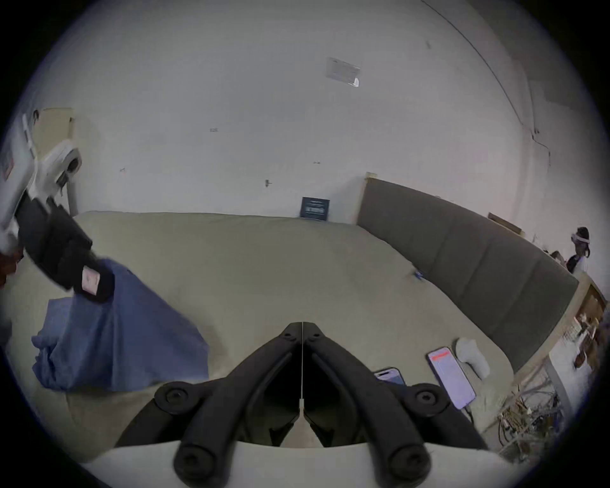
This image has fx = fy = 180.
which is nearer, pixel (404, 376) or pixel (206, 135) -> Pixel (404, 376).
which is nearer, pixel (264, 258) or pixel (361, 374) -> Pixel (361, 374).
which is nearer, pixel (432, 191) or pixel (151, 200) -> Pixel (151, 200).
